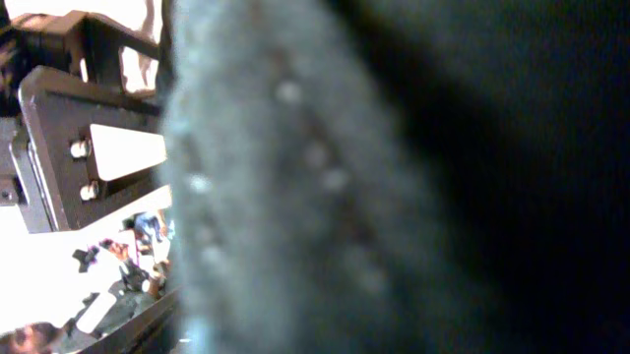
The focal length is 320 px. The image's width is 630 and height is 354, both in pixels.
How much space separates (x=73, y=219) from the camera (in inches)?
5.02

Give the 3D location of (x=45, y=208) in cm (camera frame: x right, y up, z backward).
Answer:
(-10.5, -1.3, -12.5)

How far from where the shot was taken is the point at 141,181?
0.486 ft

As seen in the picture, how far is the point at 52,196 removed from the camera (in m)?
0.121

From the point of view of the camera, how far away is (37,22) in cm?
15.5

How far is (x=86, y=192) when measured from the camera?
0.131 meters

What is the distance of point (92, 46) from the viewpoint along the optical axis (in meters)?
0.186

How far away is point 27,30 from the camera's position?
14.6 centimetres

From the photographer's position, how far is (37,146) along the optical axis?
0.371 feet

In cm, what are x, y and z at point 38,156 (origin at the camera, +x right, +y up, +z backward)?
(-10.0, 0.7, -11.5)

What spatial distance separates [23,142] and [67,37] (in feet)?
0.234

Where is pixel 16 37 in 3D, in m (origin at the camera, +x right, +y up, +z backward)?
(-0.133, 0.062, -0.142)

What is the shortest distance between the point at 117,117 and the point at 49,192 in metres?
0.038

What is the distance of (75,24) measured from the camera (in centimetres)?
16.7
